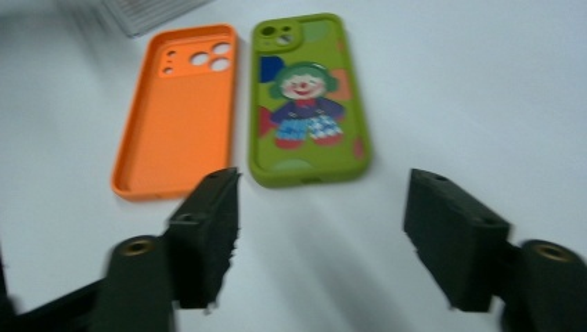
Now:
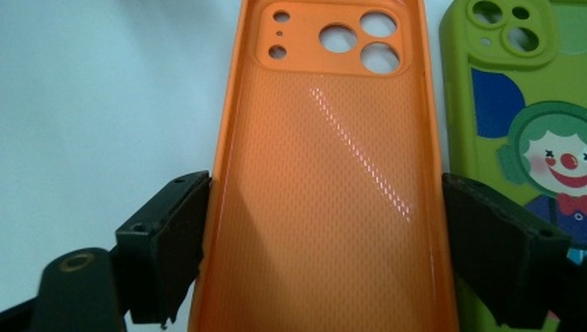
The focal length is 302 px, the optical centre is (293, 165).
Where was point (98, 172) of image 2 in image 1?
[72, 140]
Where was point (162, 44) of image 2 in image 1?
[109, 79]
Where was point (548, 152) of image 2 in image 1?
[293, 83]
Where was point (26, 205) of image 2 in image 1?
[34, 161]
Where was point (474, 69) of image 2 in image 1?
[262, 56]
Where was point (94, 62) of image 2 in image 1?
[73, 93]
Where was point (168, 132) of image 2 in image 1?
[110, 116]
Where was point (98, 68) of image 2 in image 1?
[75, 95]
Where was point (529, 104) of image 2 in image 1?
[286, 65]
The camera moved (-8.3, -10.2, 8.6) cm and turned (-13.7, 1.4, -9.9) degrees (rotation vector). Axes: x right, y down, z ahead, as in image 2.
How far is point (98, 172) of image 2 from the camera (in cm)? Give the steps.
Same point in image 1: (72, 140)
Lens distortion: small
Without the rotation = (72, 140) rotated by (13.7, -1.4, 9.9) degrees = (60, 21)
Disparity in y = 21 - 172 = -151 px
Pixels from centre = 21 - 165 = -144 px
Depth = (focal length * move down - pixels from centre * move ahead) / disparity = (302 * (-10.2) - (-144) * 8.6) / (-151) = (-3080.4 - (-1238.4)) / (-151) = -1842 / (-151) = 12.2 cm
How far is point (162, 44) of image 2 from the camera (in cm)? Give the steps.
Same point in image 1: (109, 79)
Lens distortion: small
Without the rotation = (109, 79) rotated by (13.7, -1.4, 9.9) degrees = (102, -46)
Disparity in y = -46 - 44 = -90 px
Pixels from centre = -46 - 165 = -211 px
Depth = (focal length * move down - pixels from centre * move ahead) / disparity = (302 * (-10.2) - (-211) * 8.6) / (-90) = (-3080.4 - (-1814.6)) / (-90) = -1265.8 / (-90) = 14.1 cm
